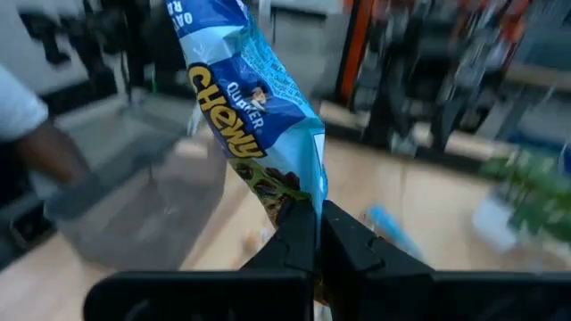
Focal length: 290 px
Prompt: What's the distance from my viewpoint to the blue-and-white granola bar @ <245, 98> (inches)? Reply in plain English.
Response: Estimated at 3.7 inches.

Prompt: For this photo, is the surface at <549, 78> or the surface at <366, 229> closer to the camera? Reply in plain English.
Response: It looks like the surface at <366, 229> is nearer.

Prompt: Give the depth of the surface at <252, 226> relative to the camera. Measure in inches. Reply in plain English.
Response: Approximately 15.7 inches.

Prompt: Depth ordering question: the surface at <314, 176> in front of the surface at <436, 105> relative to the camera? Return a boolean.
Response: True

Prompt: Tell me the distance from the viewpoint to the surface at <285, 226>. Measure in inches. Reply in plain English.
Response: Estimated at 3.2 inches.

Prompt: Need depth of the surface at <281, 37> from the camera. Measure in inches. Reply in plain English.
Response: Depth: 144.6 inches.

